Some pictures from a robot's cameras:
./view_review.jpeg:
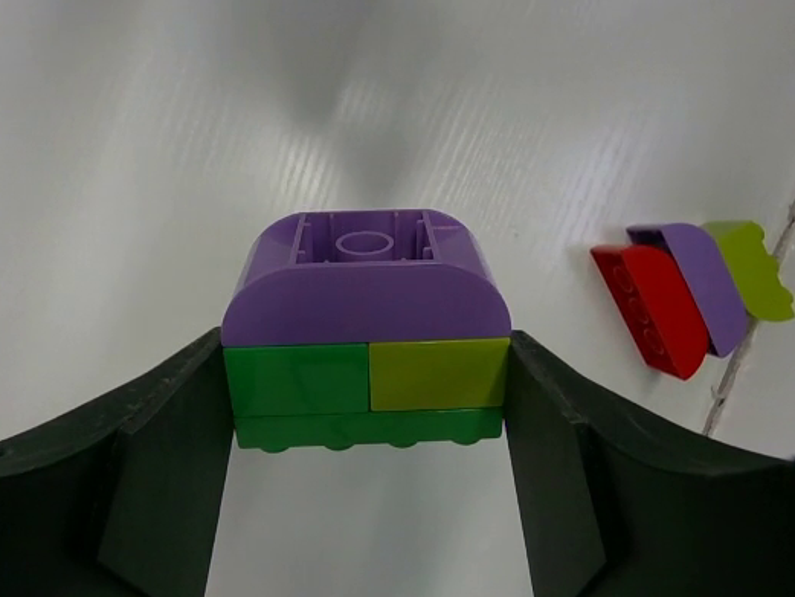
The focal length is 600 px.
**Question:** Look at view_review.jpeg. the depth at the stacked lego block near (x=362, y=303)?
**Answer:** 12.5 cm

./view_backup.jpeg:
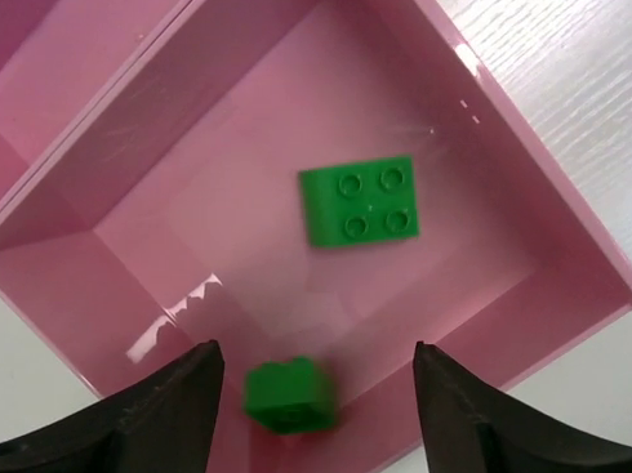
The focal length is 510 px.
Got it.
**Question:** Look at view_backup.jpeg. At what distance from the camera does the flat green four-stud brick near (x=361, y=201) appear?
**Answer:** 19.7 cm

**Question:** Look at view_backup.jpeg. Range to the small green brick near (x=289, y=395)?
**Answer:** 21.3 cm

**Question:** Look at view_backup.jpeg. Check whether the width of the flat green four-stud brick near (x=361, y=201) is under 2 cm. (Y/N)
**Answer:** N

